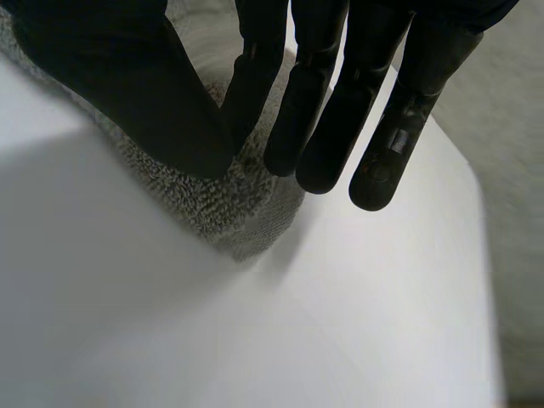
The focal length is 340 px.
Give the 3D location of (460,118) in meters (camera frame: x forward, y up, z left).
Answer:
(0.571, 0.142, -0.329)

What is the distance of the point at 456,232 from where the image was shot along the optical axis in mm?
408

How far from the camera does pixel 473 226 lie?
0.464 metres

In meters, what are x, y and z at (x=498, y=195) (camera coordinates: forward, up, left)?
(0.601, 0.010, -0.416)

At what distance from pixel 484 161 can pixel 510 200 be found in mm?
88

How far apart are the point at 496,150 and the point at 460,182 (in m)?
0.122

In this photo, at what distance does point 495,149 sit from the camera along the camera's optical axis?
1.862 feet

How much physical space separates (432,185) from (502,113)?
0.239 metres

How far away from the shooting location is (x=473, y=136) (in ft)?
1.888

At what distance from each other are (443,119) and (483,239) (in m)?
0.228

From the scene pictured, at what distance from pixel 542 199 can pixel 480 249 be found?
0.243 metres

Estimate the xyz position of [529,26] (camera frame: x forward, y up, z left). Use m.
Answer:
(0.479, 0.251, -0.376)

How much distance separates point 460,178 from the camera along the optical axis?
524mm

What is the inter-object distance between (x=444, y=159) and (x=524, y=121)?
0.501ft

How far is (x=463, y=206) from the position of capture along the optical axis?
0.470m

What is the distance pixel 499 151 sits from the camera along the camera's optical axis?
22.34 inches

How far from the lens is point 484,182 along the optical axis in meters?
0.601

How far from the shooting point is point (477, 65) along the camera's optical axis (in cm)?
52.6
